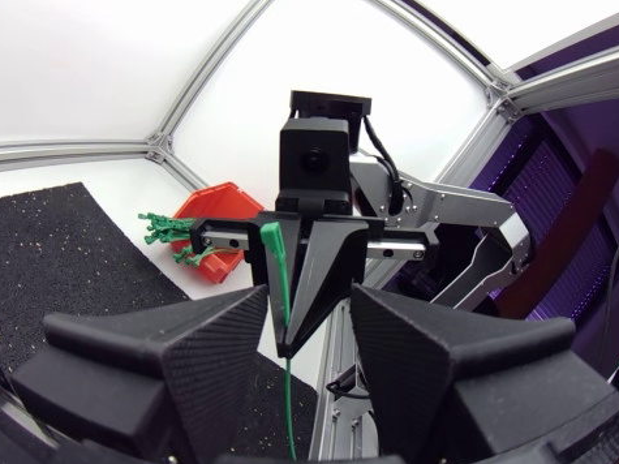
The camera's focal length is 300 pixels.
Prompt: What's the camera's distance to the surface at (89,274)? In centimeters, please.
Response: Roughly 33.0 centimeters

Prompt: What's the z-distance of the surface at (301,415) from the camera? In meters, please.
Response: Roughly 0.397 meters

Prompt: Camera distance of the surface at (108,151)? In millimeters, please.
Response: Roughly 575 millimeters

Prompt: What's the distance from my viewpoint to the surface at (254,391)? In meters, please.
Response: Roughly 0.384 meters

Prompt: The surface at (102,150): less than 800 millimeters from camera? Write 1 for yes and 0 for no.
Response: 1

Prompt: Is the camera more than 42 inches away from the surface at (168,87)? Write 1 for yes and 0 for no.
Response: 0

